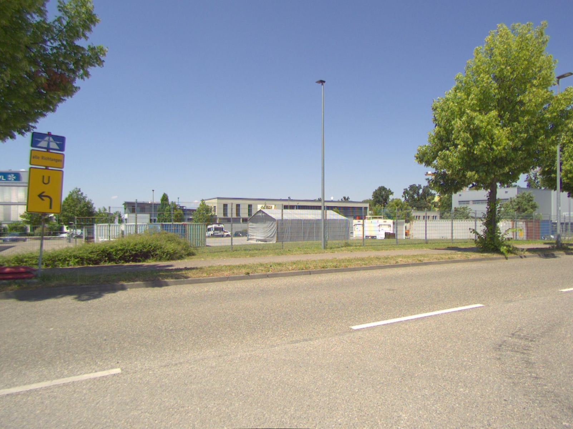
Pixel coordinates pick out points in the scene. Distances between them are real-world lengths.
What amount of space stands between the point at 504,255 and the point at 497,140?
4.23 meters

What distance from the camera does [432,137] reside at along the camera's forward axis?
51.8 ft

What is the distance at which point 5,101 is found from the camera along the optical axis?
658 centimetres

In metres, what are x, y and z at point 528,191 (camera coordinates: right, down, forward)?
(45.85, -4.16, 68.15)

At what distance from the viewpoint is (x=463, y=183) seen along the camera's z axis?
16602 millimetres

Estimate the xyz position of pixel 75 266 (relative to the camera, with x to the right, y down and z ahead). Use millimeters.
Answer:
(-5694, 1358, 9328)

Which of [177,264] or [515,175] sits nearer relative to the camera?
[177,264]

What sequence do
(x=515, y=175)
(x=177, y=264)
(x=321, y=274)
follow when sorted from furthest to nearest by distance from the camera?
(x=515, y=175) → (x=177, y=264) → (x=321, y=274)

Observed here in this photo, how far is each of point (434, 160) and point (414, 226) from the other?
31973 mm

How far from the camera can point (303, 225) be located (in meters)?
46.3

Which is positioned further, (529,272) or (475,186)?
(475,186)

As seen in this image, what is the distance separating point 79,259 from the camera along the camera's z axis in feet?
34.0

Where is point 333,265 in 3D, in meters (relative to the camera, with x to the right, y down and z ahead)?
(1.28, 1.34, 9.59)

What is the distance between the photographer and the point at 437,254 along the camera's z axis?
12.2 m

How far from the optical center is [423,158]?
1638 cm

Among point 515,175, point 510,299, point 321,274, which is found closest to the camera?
point 510,299

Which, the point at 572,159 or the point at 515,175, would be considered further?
the point at 572,159

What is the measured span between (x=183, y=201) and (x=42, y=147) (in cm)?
697

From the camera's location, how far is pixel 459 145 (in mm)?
13113

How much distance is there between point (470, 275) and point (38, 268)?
1111 cm

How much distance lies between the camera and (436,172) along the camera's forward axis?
1671cm

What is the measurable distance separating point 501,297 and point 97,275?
7867 mm

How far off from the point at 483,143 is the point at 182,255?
11793 millimetres
